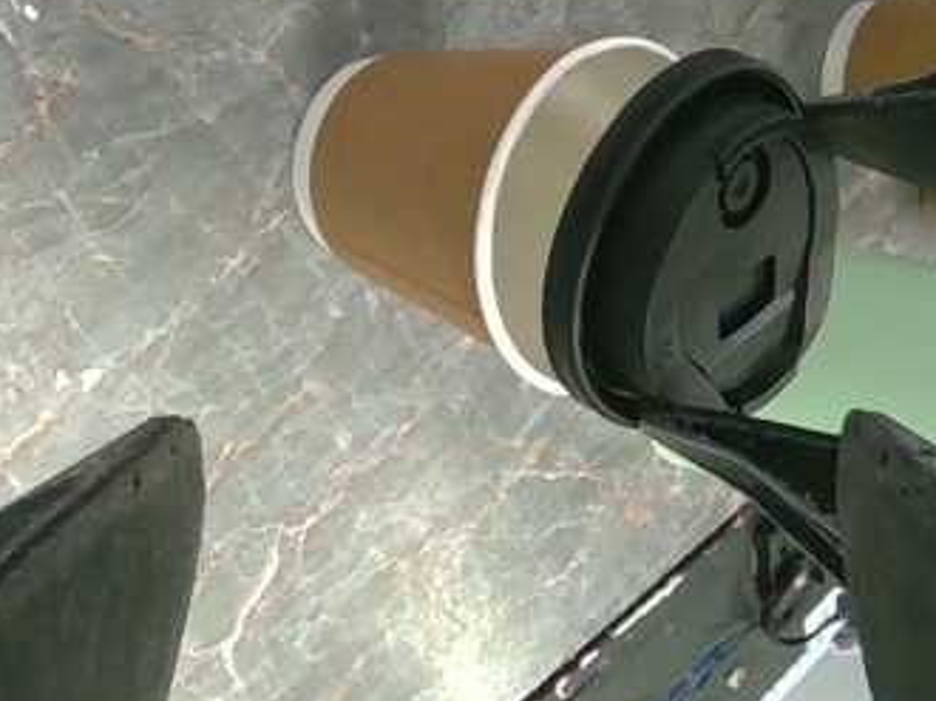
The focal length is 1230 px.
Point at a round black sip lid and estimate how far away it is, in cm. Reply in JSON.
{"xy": [690, 271], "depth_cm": 25.6}
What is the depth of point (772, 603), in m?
0.580
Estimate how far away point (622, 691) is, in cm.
52.0
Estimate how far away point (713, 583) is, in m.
0.555
